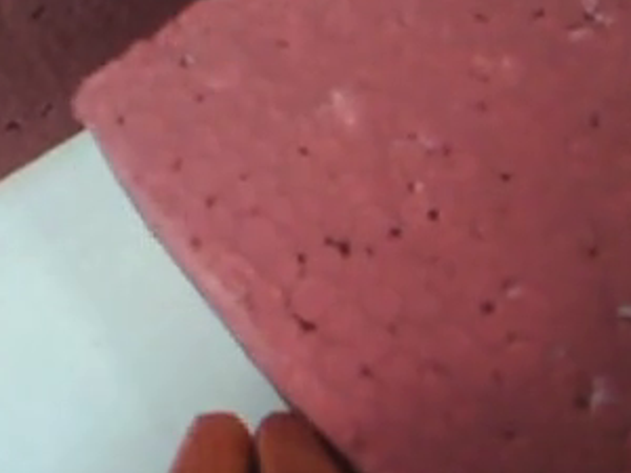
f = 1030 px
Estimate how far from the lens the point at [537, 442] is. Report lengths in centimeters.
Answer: Approx. 10.2cm
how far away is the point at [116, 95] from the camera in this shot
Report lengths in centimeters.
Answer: Approx. 11.2cm
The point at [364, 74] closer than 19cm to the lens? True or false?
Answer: True
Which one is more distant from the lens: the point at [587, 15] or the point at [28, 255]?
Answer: The point at [28, 255]
